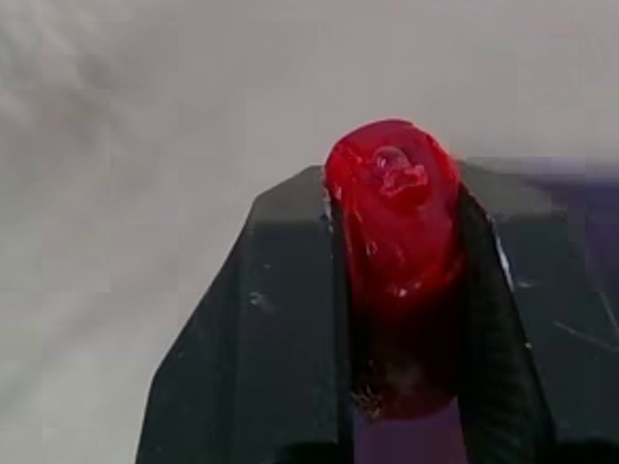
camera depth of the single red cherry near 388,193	8.1 centimetres.
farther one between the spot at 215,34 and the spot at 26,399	The spot at 215,34.
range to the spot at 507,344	6.7 centimetres.
